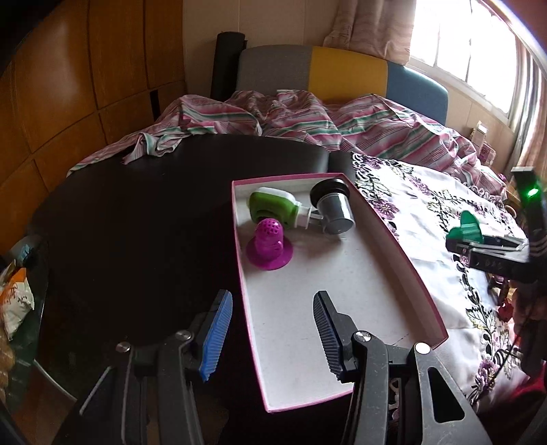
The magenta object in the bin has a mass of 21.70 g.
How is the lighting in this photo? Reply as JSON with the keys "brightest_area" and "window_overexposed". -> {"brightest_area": "window at the upper right", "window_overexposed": true}
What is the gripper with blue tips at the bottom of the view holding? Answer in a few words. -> Nothing, it is empty.
Tell me the distance between the camera and point <182, 79>. Answer in centimetres. Format: JSON -> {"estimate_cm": 105.1}
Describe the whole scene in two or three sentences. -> A white rectangular bin with a pink rim sits on a dark surface, with a few objects at its far end, including a bright magenta one. Black gripper fingers with blue tips reach in from the bottom of the view, and another black gripper is at the right. Behind the bin are a striped cloth, a black-and-white floral patterned fabric and a padded panel in grey, yellow and blue, with wood panelling at the left and a bright window at the upper right.
I'm trying to figure out if point <227, 213> or the pink tray at pixel <403, 260> is closer to the camera. Which? Format: JSON -> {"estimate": "pink tray at pixel <403, 260>"}
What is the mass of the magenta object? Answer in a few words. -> 21.70 g
Please estimate how far the pink tray at pixel <403, 260> lies from point <245, 265>. Answer in centimetres. Format: JSON -> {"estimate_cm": 19.1}
